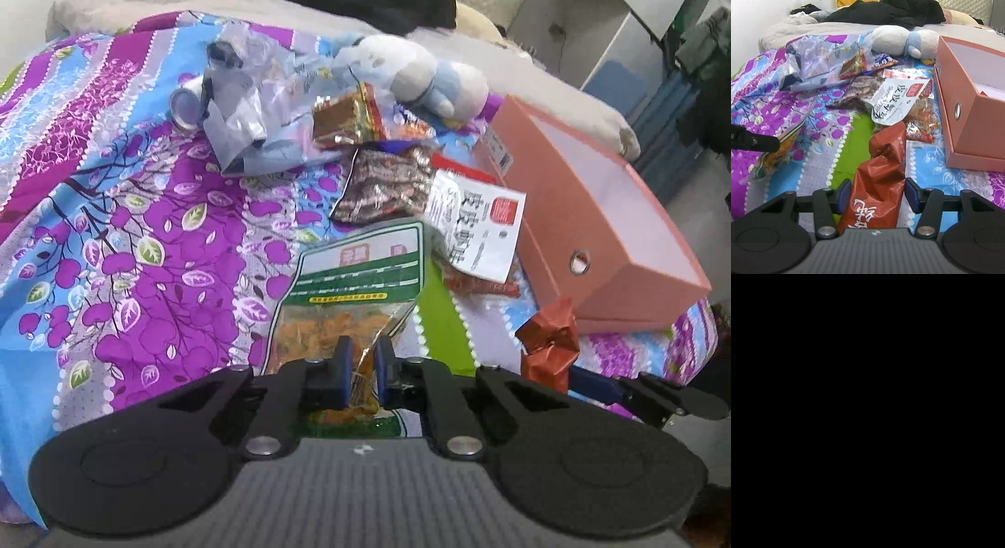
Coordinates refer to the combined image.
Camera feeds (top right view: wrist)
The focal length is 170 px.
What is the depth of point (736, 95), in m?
0.378
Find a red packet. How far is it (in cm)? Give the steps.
Position in the image: (883, 169)
Endpoints: (855, 174), (903, 184)
Size in the image = √((903 − 855)² + (184 − 174)²) = 49 px
Actual size ≈ 4.2 cm
Depth = focal length × actual size ÷ size in the image = 170 × 4.2 ÷ 49 = 14.6 cm
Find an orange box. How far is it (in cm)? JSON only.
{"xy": [995, 135], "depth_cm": 17.0}
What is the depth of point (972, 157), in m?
0.204
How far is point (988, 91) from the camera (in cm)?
38.6
